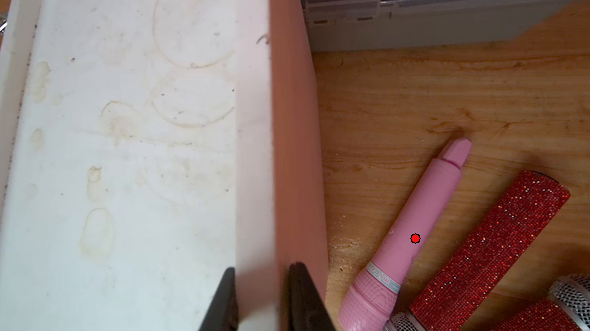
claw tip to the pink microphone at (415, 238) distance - 25.2 cm
